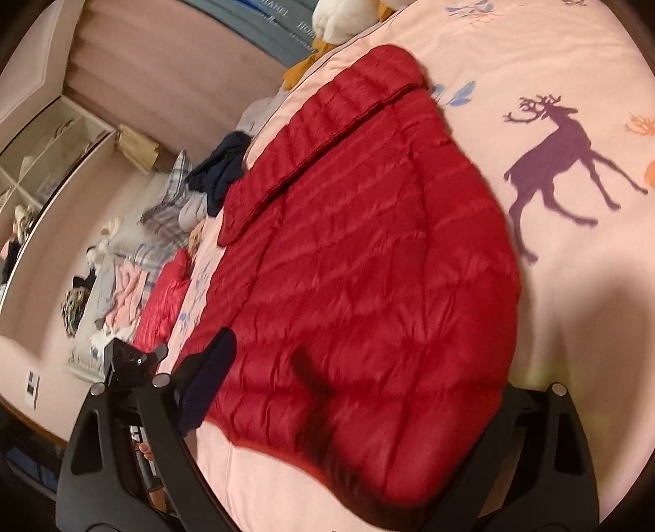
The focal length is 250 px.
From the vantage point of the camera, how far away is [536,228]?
8.5 centimetres

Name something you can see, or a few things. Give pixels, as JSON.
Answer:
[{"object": "shelf", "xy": [41, 163]}, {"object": "plush toy", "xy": [344, 16]}]

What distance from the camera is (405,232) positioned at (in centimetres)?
12.4

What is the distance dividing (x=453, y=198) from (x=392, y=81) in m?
0.181

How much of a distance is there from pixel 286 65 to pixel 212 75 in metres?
0.458

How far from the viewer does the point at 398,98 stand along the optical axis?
20.3 centimetres

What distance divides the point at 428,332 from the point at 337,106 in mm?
282

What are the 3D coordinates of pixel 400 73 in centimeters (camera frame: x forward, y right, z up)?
(20.9, 7.8, 20.3)

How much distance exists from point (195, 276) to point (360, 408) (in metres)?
0.749

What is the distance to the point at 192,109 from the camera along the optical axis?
4.060ft

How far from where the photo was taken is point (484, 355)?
6.4cm

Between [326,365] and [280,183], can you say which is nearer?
[326,365]

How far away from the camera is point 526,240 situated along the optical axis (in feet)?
0.288

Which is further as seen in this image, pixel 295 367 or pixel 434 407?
pixel 295 367

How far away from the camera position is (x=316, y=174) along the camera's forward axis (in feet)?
0.842

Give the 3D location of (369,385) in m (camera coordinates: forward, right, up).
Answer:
(0.089, 0.016, -0.049)

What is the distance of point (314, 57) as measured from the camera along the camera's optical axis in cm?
75.1

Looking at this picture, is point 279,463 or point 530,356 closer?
point 530,356
